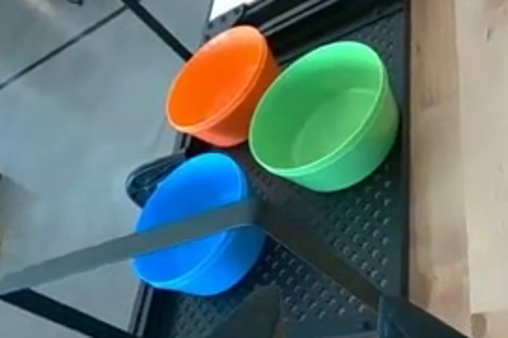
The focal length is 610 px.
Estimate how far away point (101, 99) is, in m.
3.01
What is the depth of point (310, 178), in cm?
45.0
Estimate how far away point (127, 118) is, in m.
2.75
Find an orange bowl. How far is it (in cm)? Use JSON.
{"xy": [228, 71], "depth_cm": 58.4}
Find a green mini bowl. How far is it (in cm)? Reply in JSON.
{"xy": [324, 122], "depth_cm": 50.9}
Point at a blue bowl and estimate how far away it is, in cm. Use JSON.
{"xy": [200, 266], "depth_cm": 45.3}
